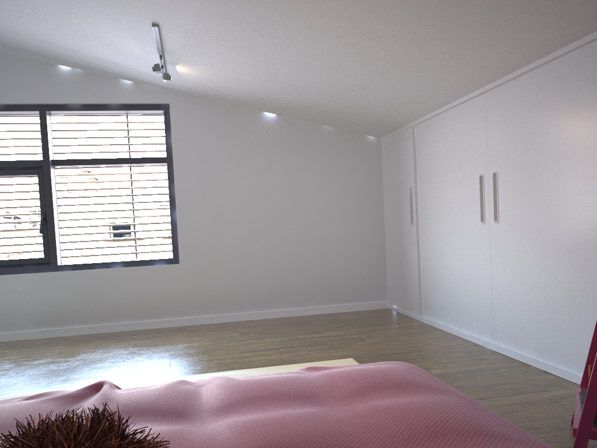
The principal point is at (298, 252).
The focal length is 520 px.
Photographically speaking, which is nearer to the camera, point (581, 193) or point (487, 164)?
point (581, 193)

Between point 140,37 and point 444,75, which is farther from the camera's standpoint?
point 140,37

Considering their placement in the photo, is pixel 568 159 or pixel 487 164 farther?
pixel 487 164

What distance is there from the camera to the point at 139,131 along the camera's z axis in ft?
16.4

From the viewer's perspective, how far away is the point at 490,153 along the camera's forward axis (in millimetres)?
3444

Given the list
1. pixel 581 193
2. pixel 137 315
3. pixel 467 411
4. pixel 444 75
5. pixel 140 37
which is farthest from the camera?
pixel 137 315

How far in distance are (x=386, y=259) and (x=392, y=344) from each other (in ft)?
5.51

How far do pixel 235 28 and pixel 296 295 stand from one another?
2745 mm

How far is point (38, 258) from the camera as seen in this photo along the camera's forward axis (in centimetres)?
482

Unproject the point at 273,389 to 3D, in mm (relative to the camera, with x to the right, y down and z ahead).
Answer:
(-67, 371, 1395)

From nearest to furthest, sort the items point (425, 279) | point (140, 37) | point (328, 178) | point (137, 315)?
point (140, 37), point (425, 279), point (137, 315), point (328, 178)

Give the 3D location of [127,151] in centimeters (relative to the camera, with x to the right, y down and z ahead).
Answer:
(-165, -97, 499)

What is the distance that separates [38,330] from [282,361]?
2.58 metres

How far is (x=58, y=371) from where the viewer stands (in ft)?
11.6

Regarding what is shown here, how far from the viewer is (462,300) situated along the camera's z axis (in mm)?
3916

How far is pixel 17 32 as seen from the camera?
3982mm

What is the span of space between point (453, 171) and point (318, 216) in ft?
5.36

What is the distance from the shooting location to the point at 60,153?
4868 mm

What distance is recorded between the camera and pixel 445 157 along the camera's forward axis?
13.3 feet

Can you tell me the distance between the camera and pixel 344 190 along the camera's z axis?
5.25m

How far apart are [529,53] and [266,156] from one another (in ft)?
9.06

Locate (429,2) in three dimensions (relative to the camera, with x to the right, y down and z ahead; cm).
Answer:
(63, -119, 247)

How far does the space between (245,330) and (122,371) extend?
4.50 feet
